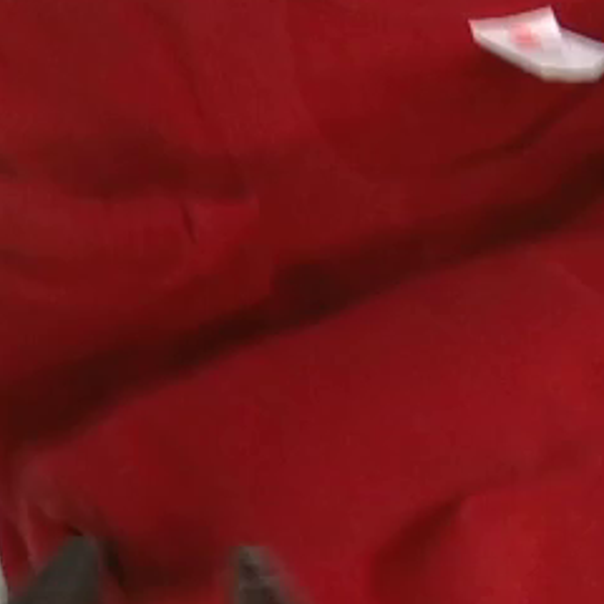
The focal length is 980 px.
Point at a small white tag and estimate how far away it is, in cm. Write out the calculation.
Location: (532, 39)
Edge pixels: (528, 71), (555, 17)
Size in the image = sqrt((555 - 528)^2 + (71 - 17)^2) = 60 px
Physical size: about 1.5 cm
Distance = focal length * physical size / size in the image = 980 * 1.5 / 60 = 24.5 cm
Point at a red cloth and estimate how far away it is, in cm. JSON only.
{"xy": [262, 265], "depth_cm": 22.5}
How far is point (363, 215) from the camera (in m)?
0.23
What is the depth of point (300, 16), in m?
0.22
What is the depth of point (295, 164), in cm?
22.4
